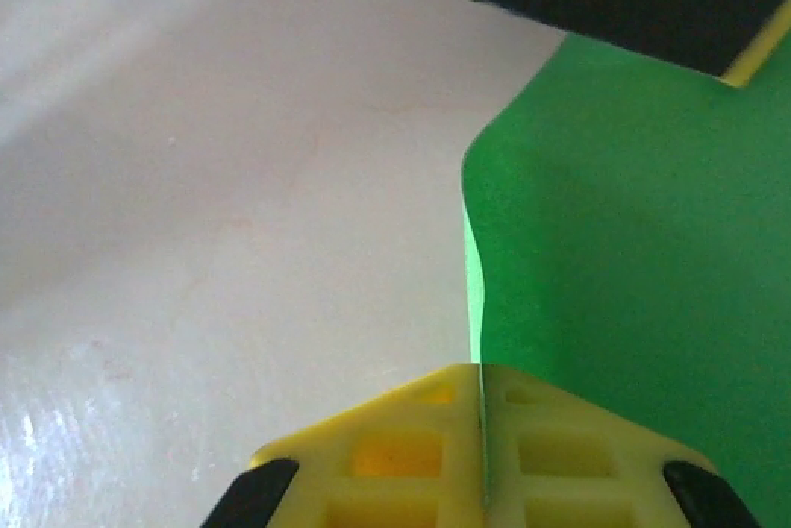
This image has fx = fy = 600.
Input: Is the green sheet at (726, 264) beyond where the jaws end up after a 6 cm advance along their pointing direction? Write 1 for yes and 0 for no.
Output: 0
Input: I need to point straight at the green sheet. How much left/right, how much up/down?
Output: Right 4.7 cm, then up 0.7 cm
